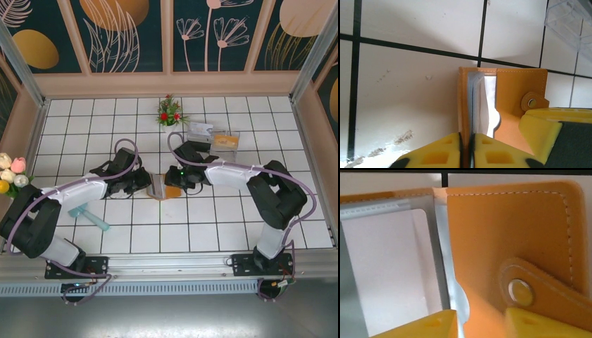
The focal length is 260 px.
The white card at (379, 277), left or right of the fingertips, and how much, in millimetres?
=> For the white card at (379, 277): 46 millimeters to the left.
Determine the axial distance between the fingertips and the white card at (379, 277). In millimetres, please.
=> 26 millimeters in the pointing direction.
